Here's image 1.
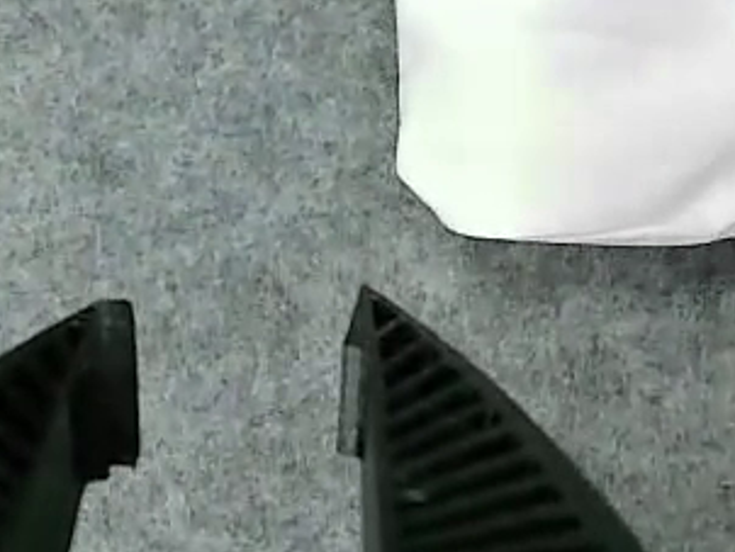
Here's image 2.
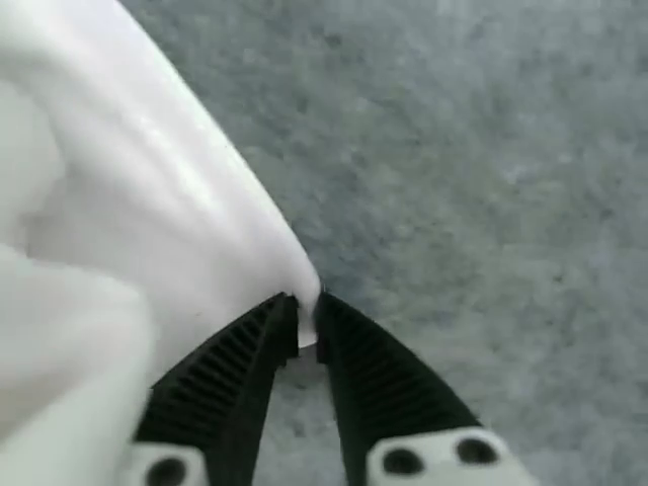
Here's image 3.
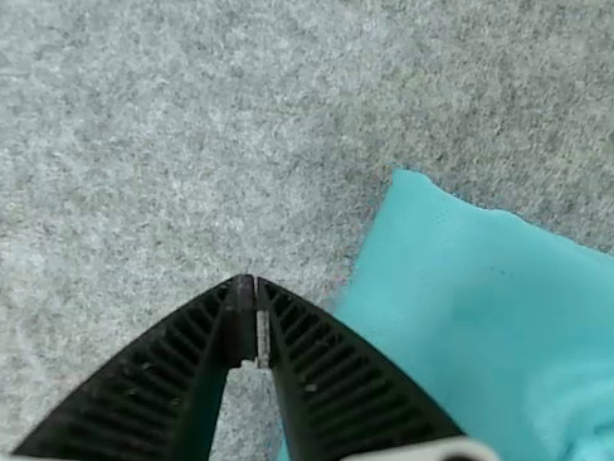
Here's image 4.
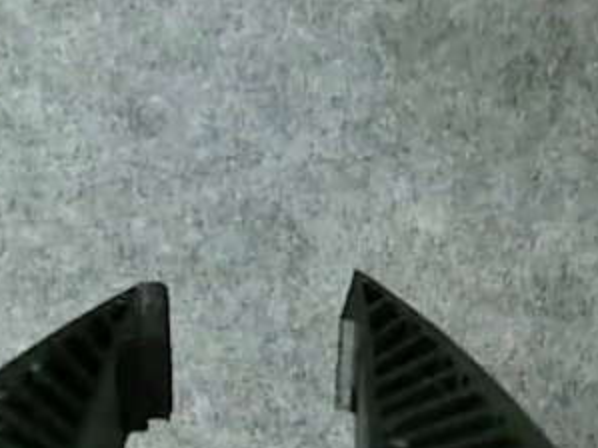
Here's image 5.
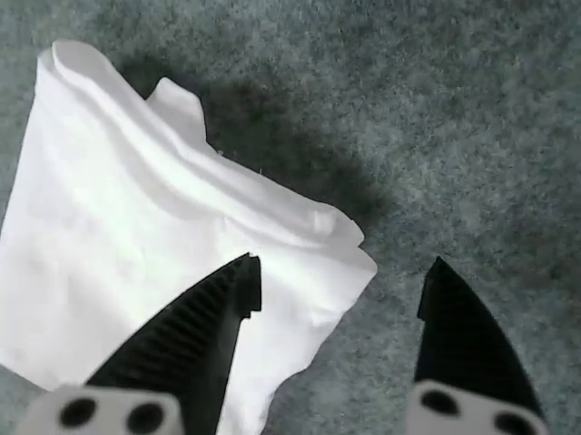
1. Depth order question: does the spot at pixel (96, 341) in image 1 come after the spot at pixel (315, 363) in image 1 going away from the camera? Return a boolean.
false
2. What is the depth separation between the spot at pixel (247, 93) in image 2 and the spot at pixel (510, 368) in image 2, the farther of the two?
3.3 centimetres
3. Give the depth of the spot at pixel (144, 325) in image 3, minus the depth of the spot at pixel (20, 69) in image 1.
-6.2 centimetres
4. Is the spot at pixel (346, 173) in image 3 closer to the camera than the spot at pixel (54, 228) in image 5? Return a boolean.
true
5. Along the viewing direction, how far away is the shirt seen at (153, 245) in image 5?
19.0 centimetres
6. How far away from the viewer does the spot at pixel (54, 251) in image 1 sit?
23.7 centimetres
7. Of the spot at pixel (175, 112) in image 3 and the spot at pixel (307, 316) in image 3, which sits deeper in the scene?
the spot at pixel (175, 112) in image 3
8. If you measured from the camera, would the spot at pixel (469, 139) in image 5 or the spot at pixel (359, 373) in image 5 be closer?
the spot at pixel (469, 139) in image 5
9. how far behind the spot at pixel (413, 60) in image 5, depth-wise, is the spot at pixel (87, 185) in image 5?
3.4 centimetres
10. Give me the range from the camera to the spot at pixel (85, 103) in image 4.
22.4 centimetres
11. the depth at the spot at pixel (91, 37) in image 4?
22.2 centimetres
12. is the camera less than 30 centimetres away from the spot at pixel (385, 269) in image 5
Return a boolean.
true
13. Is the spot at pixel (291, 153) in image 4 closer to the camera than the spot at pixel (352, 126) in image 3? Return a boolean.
false
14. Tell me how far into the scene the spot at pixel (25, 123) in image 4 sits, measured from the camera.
22.4 centimetres
